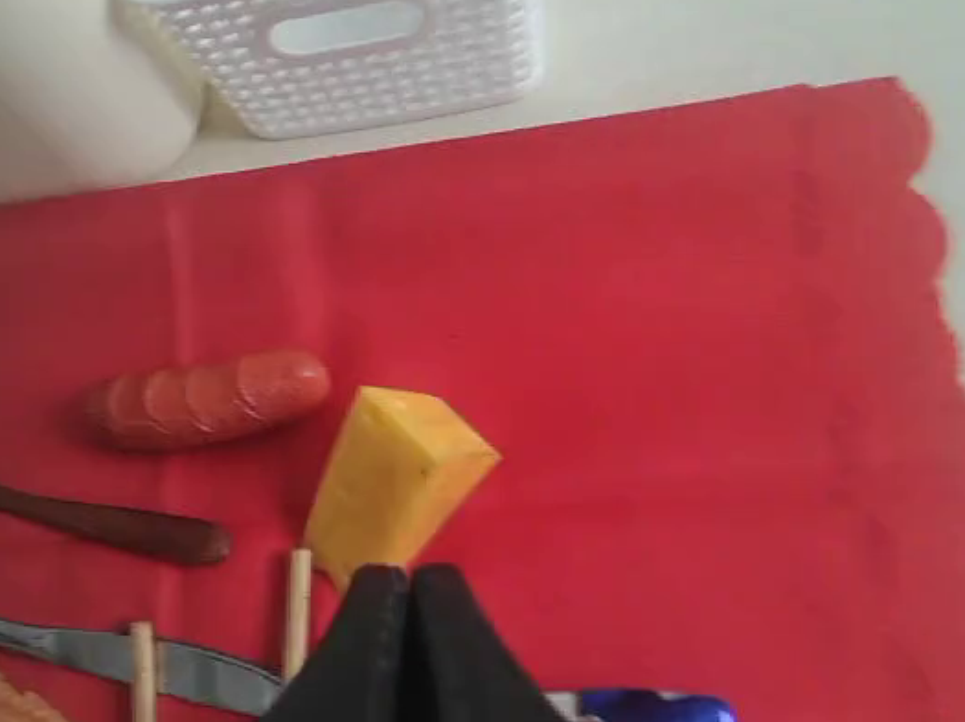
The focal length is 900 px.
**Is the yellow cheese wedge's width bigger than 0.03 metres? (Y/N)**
Y

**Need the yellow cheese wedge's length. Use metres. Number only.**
0.066

